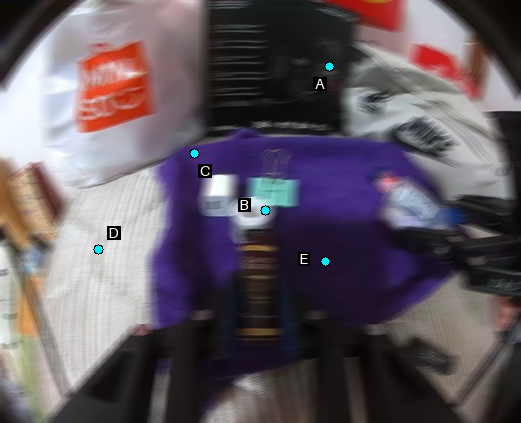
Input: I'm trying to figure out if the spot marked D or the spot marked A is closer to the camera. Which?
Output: spot marked D
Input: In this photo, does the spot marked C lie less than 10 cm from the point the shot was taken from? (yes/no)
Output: No
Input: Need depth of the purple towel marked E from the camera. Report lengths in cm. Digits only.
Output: 16.2
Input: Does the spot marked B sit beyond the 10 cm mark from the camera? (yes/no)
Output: Yes
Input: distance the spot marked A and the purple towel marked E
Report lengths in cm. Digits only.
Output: 26.6
